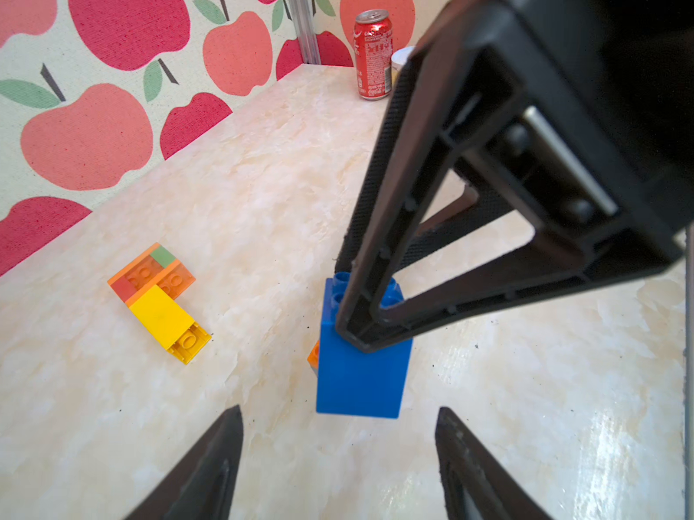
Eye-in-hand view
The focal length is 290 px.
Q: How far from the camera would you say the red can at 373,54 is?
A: The red can at 373,54 sits about 48.2 centimeters away.
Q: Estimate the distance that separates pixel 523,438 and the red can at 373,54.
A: 52.2 centimeters or so.
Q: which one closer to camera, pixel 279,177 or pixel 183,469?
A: Pretty sure it's pixel 183,469.
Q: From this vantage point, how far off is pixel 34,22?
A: Pixel 34,22 sits about 36.9 centimeters away.
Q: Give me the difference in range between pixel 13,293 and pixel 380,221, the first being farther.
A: I'd say 29.5 centimeters.
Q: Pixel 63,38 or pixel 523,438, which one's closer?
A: Pixel 523,438 is nearer the lens.
